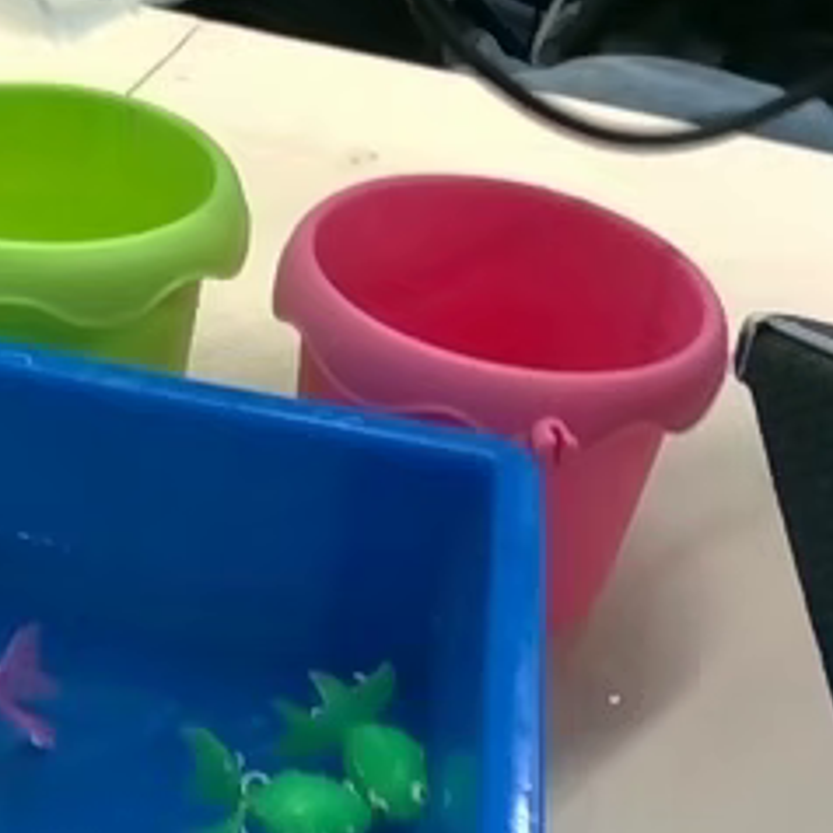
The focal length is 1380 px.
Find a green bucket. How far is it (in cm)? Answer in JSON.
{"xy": [131, 194], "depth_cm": 44.3}
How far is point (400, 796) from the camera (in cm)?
28.8
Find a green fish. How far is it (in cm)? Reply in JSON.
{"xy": [309, 813], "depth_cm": 27.9}
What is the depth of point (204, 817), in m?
0.288
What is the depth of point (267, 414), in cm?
31.5
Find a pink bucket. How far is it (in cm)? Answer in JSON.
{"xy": [488, 306], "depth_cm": 41.9}
